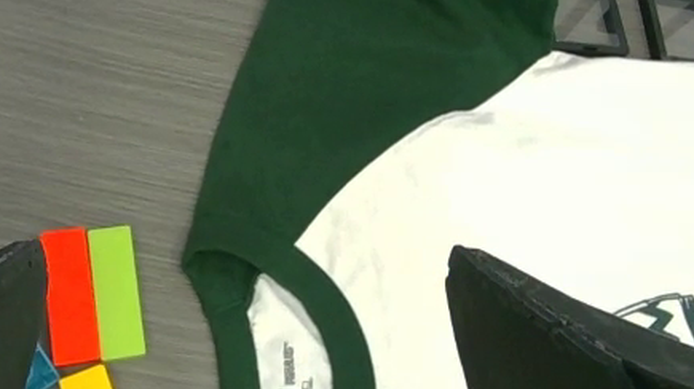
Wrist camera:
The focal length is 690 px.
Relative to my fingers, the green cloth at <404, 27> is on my right.
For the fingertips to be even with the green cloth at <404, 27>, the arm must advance 31.7 cm.
